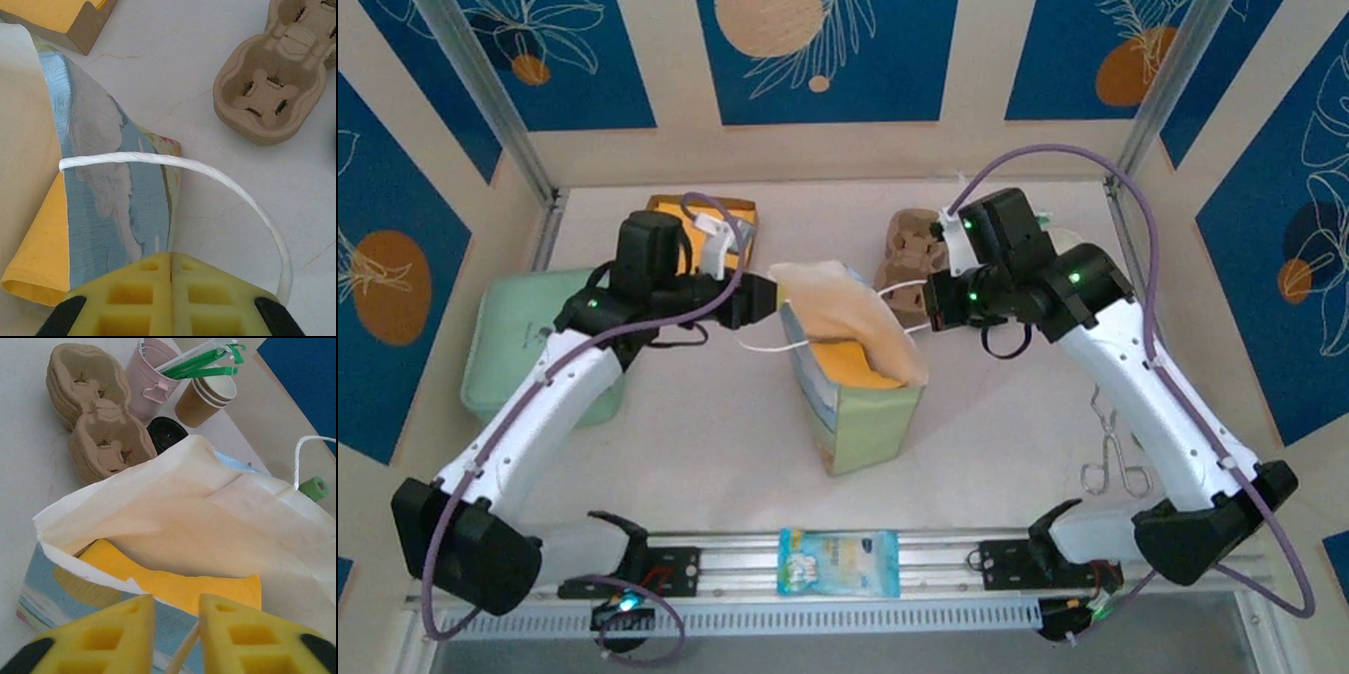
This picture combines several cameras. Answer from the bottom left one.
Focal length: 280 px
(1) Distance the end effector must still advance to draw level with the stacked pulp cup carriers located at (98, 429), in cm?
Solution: 31.5 centimetres.
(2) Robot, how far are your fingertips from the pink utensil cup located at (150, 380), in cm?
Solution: 41.7 centimetres, roughly.
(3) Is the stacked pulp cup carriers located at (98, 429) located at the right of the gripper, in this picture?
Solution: Nope.
